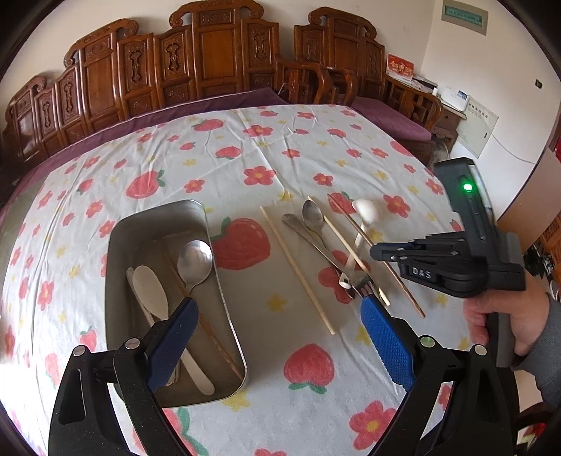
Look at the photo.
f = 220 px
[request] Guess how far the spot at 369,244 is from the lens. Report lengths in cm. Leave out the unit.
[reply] 27.7
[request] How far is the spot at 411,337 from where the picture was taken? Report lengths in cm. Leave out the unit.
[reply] 7.2
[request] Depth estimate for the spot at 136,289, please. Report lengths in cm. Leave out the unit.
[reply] 19.4
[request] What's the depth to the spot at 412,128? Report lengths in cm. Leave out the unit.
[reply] 87.1
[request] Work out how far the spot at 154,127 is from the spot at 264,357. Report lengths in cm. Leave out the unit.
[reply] 62.8
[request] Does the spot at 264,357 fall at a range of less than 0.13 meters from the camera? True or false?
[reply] false
